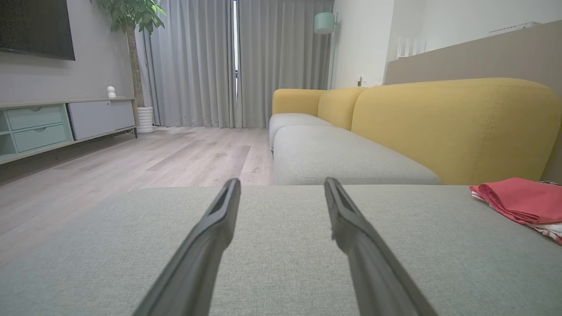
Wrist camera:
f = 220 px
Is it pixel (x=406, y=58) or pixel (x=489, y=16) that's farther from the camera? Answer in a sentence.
Between pixel (x=406, y=58) and pixel (x=489, y=16), the more distant from the lens is pixel (x=406, y=58).

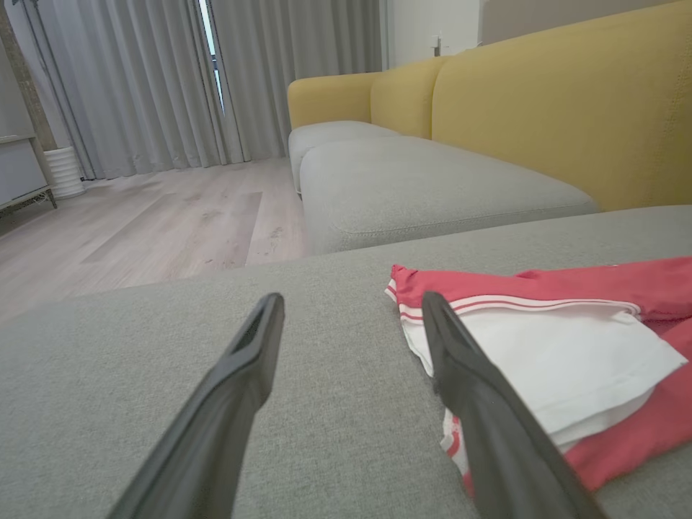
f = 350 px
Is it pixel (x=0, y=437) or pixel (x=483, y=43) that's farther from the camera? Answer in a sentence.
Between pixel (x=0, y=437) and pixel (x=483, y=43), the more distant from the lens is pixel (x=483, y=43).

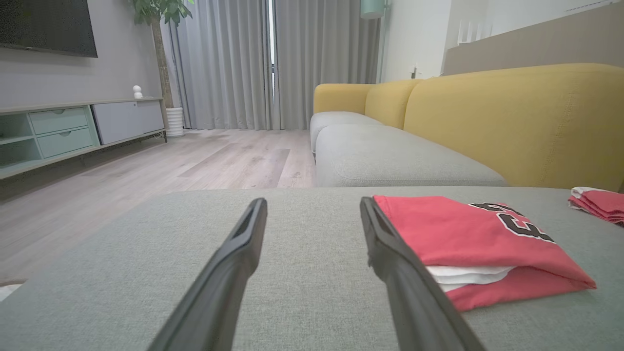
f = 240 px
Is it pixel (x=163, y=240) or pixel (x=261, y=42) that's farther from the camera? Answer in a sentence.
Between pixel (x=163, y=240) and pixel (x=261, y=42), the more distant from the lens is pixel (x=261, y=42).

